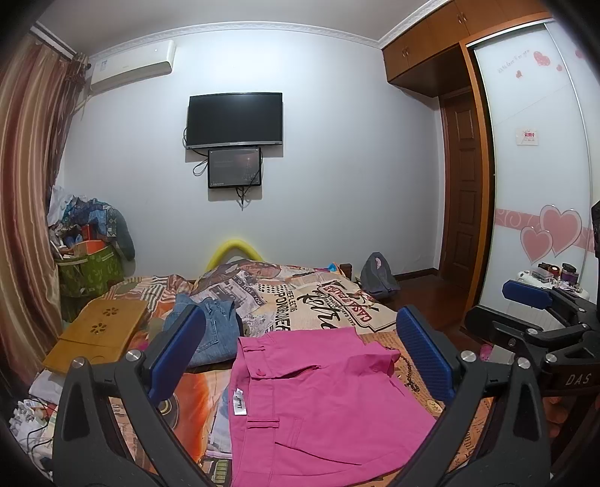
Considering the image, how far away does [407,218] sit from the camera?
2.104 m

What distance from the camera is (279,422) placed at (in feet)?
0.827

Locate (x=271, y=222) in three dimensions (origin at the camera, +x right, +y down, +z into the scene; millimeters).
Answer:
(-227, -147, 1778)

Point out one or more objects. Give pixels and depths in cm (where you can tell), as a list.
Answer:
- wooden lap tray (98, 330)
- printed bedspread (323, 300): 72.6 cm
- wardrobe (533, 187)
- grey backpack (379, 277): 178.4 cm

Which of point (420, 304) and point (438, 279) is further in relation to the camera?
point (438, 279)

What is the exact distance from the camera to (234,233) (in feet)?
5.654

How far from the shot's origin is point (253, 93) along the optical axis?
145.7cm

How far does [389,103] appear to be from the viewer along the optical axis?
1.809m

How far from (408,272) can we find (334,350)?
6.748 ft

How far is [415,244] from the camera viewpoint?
7.216 ft

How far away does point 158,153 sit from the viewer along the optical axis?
143.8cm

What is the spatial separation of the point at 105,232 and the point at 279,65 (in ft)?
6.240

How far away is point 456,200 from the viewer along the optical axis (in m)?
1.915

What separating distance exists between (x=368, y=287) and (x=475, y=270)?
87.9 cm

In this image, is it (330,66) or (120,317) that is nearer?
(120,317)

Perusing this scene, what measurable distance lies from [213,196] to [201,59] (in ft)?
4.000

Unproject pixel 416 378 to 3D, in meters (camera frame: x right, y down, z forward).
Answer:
(0.247, 0.293, 0.380)

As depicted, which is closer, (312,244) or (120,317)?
(120,317)
